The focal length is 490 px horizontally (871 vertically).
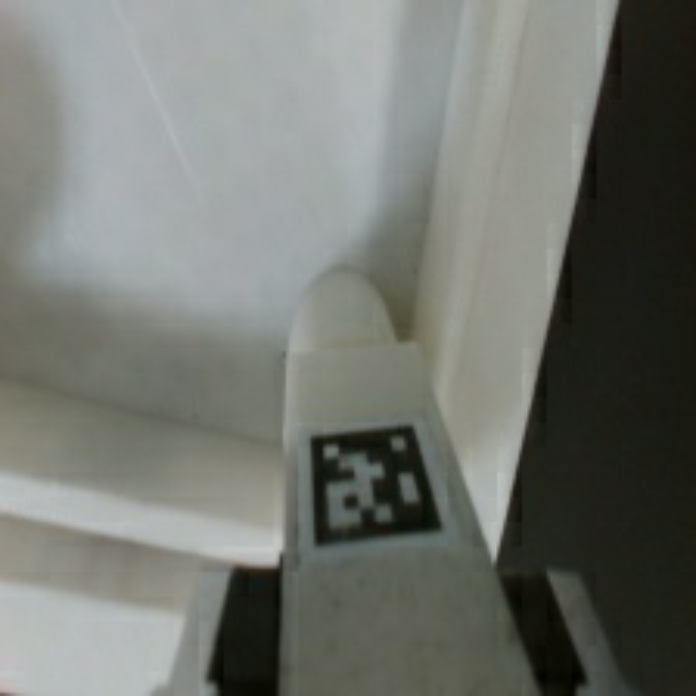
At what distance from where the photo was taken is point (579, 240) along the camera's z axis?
6.01 inches

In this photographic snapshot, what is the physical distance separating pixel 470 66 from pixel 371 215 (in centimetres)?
3.6

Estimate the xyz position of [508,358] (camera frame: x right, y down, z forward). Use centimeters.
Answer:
(4.0, 0.2, 12.7)

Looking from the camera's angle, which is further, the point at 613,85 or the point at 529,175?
the point at 613,85

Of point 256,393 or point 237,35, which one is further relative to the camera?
point 256,393

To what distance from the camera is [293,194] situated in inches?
5.43

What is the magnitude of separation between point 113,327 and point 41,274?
0.019 metres

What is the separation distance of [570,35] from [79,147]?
122mm

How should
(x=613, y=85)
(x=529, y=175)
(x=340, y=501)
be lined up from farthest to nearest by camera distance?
(x=613, y=85), (x=529, y=175), (x=340, y=501)

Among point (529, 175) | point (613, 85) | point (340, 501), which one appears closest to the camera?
point (340, 501)

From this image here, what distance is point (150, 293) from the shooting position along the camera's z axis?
0.456ft

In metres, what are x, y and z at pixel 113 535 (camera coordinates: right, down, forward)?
(-0.062, 0.028, 0.127)

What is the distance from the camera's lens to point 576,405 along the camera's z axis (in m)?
0.166

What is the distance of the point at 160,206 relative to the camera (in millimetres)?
134

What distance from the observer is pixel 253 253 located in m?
0.140

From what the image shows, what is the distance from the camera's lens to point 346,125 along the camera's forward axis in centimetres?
13.6

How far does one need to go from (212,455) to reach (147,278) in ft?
0.110

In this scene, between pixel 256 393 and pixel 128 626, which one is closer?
pixel 128 626

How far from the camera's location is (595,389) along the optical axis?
6.51 inches

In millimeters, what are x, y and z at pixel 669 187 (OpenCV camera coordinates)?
(98, -27, 153)

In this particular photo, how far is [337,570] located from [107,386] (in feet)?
0.336

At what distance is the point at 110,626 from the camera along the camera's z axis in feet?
0.409
